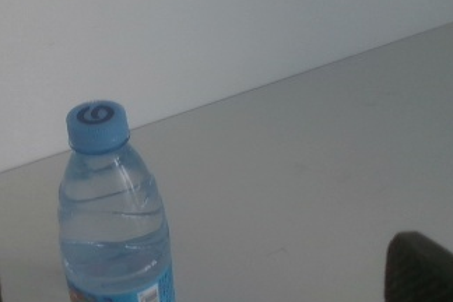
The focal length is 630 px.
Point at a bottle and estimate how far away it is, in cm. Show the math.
Location: (113, 224)
Opposite edges: (60, 233), (166, 224)
Span in pixels = √((166 - 60)² + (233 - 224)²) = 106 px
Actual span ≈ 6.2 cm
Depth = focal length × actual span / span in pixels = 630 × 6.2 / 106 = 36.8 cm
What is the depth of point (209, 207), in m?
0.544
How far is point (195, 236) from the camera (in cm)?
51.3
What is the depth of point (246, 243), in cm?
50.3
